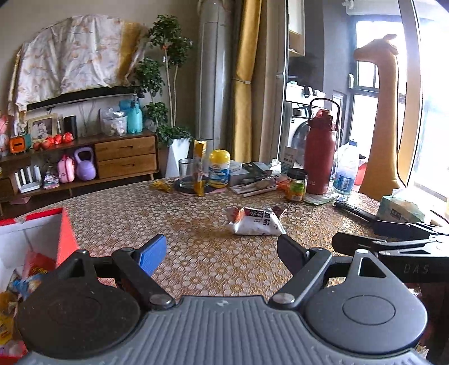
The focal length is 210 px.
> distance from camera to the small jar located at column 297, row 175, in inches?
roughly 21.3 inches
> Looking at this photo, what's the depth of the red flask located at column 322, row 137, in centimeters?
roughly 56.1 centimeters
